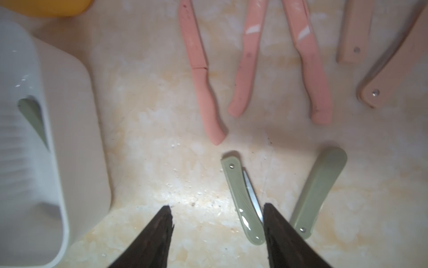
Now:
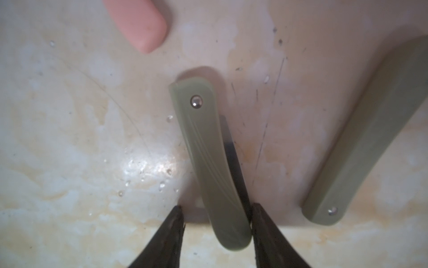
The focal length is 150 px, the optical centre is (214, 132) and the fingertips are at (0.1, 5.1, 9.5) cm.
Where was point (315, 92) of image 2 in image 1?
[289, 165]
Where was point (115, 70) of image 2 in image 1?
[202, 148]
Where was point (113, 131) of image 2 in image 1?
[196, 173]
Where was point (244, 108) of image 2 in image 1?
[255, 169]
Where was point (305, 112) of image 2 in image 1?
[285, 174]
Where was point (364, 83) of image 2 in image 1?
[312, 163]
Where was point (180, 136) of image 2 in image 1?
[225, 179]
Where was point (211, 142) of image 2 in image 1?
[239, 183]
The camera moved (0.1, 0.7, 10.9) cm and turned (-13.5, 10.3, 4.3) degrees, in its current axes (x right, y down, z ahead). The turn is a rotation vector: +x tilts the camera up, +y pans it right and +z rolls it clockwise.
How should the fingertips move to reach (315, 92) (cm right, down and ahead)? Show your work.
Match in image 1: (289, 165)
Lens distortion: small
Without the rotation = (289, 165) rotated by (13.5, -10.3, -4.3) degrees = (257, 124)
Parallax in x = 257 - 315 = -58 px
Pixels from centre = 257 - 214 = 43 px
Depth = (focal length · move right - pixels from centre · move ahead) / parallax = (150 · 0.1 - 43 · 10.9) / (-58) = (15 - 468.7) / (-58) = -453.7 / (-58) = 7.8 cm
Right of the camera = (x - centre x) · depth / focal length = (315 - 214) · 7.8 / 150 = 5.3 cm
Down from the camera = (y - centre y) · depth / focal length = (92 - 132) · 7.8 / 150 = -2.1 cm
From the fingertips = (right, down, depth) - fingertips = (5.3, -2.1, 7.8) - (0.1, 5.1, 9.5) = (5.2, -7.2, -1.7) cm
Would closing now pinch that exact spot? no
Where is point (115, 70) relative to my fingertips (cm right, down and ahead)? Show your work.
Match in image 1: (202, 148)
Lens distortion: small
Without the rotation = (202, 148) rotated by (13.5, -10.3, -4.3) degrees = (174, 114)
Parallax in x = 174 - 115 = 59 px
Pixels from centre = 174 - 214 = -40 px
Depth = (focal length · move right - pixels from centre · move ahead) / parallax = (150 · 0.1 - (-40) · 10.9) / 59 = (15 - (-436)) / 59 = 451 / 59 = 7.6 cm
Right of the camera ≈ -5.1 cm
Down from the camera ≈ -2.9 cm
From the fingertips = (right, down, depth) - fingertips = (-5.1, -2.9, 7.6) - (0.1, 5.1, 9.5) = (-5.2, -8.0, -1.9) cm
Would closing now pinch that exact spot? no
